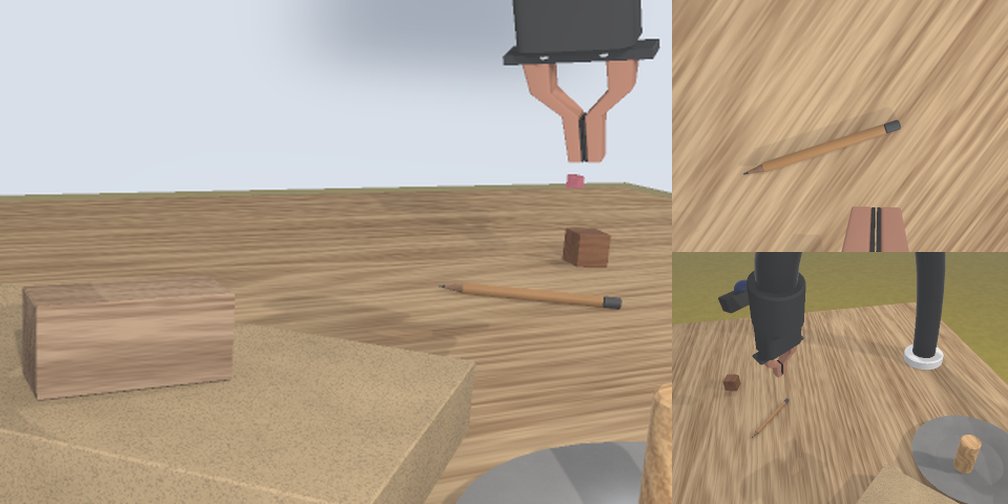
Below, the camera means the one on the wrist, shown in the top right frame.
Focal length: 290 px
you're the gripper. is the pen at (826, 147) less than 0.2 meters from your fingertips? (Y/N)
Y

